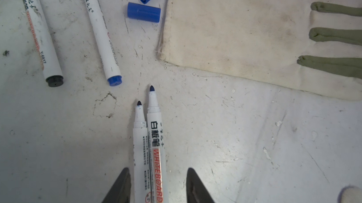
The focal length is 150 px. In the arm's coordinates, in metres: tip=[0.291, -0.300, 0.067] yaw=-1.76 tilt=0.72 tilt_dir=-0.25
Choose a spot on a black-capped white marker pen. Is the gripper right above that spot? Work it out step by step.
Black-capped white marker pen: pixel (35, 30)
Spot straight below the gripper: (156, 166)
Gap right in the picture ~ -0.112 m
Gap up in the picture ~ 0.112 m
Picture right, in the arm's axes = (cos(yaw), sin(yaw)) = (cos(-1.76), sin(-1.76)) = (-0.188, -0.982)
Picture up, in the arm's axes = (-sin(yaw), cos(yaw)) = (0.982, -0.188)
Move = gap right * picture right + gap up * picture up = -0.112 * (-0.188, -0.982) + 0.112 * (0.982, -0.188) = (0.131, 0.089) m
Goal = tip + move = (0.291, -0.300) + (0.131, 0.089) = (0.422, -0.211) m
Length of the move = sqrt(0.131**2 + 0.089**2) = 0.158 m
Lined up (within 0.02 m)? 0.158 >= 0.02, so no
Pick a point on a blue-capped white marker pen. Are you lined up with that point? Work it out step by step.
Blue-capped white marker pen: pixel (98, 28)
Spot straight below the gripper: (156, 166)
Gap right in the picture ~ -0.056 m
Gap up in the picture ~ 0.119 m
Picture right, in the arm's axes = (cos(yaw), sin(yaw)) = (cos(-1.76), sin(-1.76)) = (-0.188, -0.982)
Picture up, in the arm's axes = (-sin(yaw), cos(yaw)) = (0.982, -0.188)
Move = gap right * picture right + gap up * picture up = -0.056 * (-0.188, -0.982) + 0.119 * (0.982, -0.188) = (0.127, 0.033) m
Goal = tip + move = (0.291, -0.300) + (0.127, 0.033) = (0.418, -0.267) m
Length of the move = sqrt(0.127**2 + 0.033**2) = 0.131 m
Lined up (within 0.02 m)? 0.131 >= 0.02, so no
